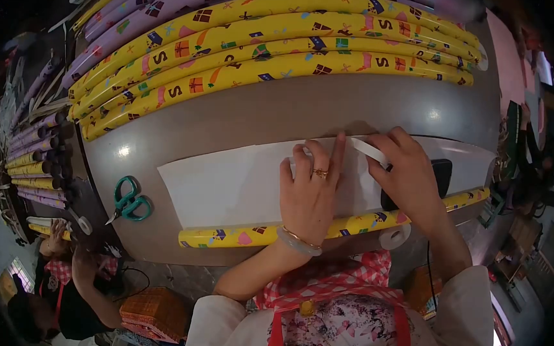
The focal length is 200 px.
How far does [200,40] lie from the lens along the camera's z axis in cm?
16.4

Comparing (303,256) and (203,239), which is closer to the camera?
(303,256)

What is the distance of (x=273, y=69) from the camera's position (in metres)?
0.20

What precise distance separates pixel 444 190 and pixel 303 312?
0.33 metres

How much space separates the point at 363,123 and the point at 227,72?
0.19 m

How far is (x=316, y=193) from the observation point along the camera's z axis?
23.0 centimetres

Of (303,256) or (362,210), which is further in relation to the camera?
(362,210)

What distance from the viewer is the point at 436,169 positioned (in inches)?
10.57

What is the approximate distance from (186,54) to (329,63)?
162mm

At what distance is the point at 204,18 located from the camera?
15.5 centimetres

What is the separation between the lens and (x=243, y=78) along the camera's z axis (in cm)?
20.9

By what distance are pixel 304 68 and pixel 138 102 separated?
0.727 ft

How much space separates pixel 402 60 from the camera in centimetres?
19.2

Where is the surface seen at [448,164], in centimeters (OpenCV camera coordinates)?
(32.1, -2.1, 26.5)

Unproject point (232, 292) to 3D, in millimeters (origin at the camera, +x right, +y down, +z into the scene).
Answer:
(-71, 187, 264)

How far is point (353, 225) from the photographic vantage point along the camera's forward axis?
0.28 metres

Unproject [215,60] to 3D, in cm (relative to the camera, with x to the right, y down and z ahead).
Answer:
(-7.2, -13.4, 19.9)

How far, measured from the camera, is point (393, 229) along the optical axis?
12.38 inches

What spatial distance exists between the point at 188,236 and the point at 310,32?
13.20 inches

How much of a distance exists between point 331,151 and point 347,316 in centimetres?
22.7
